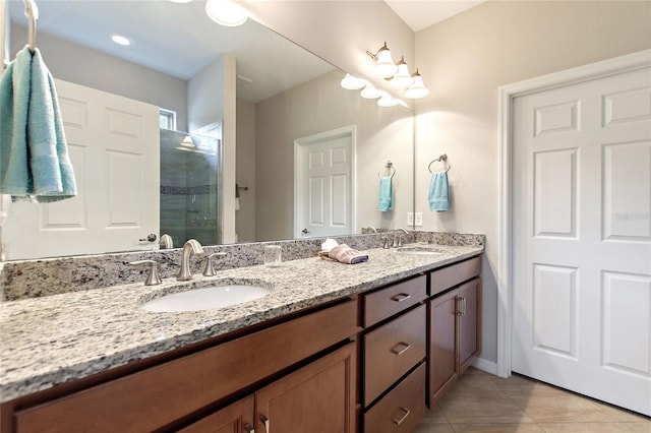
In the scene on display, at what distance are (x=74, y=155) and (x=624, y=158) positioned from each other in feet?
8.40

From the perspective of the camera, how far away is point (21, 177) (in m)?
0.65

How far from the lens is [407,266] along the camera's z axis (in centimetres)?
135

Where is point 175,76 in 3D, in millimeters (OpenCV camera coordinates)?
(-591, -551, 1180)

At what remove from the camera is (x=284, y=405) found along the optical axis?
2.64 feet

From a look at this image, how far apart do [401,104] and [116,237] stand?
2.13 meters

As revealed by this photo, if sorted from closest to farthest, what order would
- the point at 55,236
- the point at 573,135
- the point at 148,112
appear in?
the point at 55,236
the point at 148,112
the point at 573,135

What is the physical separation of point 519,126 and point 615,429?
177 cm

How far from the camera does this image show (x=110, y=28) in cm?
103

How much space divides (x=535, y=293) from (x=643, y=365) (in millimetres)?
576

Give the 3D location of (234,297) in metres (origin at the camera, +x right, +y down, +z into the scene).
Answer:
(-0.33, 0.29, 1.07)

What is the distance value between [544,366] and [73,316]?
8.12 feet

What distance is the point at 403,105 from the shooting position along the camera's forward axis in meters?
2.41

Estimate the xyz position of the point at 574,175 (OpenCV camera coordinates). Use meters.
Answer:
(1.51, -0.25, 1.82)

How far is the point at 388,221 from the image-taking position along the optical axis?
233 centimetres

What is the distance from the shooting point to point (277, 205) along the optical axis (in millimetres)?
1615

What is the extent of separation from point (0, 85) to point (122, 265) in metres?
0.57

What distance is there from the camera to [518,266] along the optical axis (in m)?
2.04

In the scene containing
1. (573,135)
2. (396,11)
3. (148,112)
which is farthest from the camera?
(396,11)

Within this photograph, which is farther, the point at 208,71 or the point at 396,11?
the point at 396,11

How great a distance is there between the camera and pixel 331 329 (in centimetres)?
95

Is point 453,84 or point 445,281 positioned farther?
point 453,84
